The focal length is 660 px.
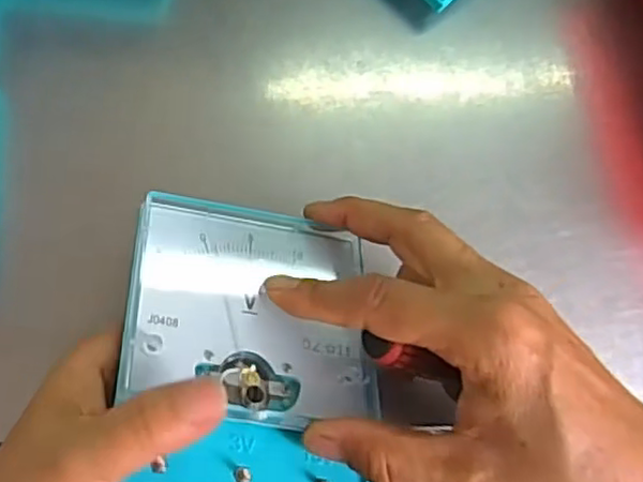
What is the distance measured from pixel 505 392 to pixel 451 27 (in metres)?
0.209

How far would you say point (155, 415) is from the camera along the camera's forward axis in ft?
0.726

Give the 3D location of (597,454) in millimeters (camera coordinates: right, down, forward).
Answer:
(77, 61, 237)

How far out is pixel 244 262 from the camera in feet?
0.923

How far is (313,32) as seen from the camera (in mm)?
353

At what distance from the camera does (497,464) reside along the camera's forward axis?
9.53 inches

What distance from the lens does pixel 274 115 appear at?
339 mm

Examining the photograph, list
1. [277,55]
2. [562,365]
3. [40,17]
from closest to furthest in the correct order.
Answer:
1. [562,365]
2. [40,17]
3. [277,55]

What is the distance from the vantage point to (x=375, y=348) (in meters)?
0.265

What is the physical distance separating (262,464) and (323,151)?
0.500ft

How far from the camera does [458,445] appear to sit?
0.807 ft

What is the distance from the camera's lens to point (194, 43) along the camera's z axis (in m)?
0.331

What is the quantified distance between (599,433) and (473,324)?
46 millimetres

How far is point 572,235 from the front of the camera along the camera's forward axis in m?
0.359

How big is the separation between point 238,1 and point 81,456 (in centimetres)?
24.0

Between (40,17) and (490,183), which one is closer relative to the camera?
(40,17)

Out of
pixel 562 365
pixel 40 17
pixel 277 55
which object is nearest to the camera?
pixel 562 365

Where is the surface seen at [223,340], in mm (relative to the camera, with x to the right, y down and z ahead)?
(-40, 38, 265)

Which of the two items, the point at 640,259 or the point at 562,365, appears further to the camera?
the point at 640,259

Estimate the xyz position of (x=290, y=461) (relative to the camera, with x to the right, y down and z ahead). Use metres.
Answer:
(-0.015, 0.079, 0.261)

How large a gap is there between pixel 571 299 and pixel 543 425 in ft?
0.416

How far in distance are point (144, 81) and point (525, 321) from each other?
0.201 meters

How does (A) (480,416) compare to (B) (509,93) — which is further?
(B) (509,93)
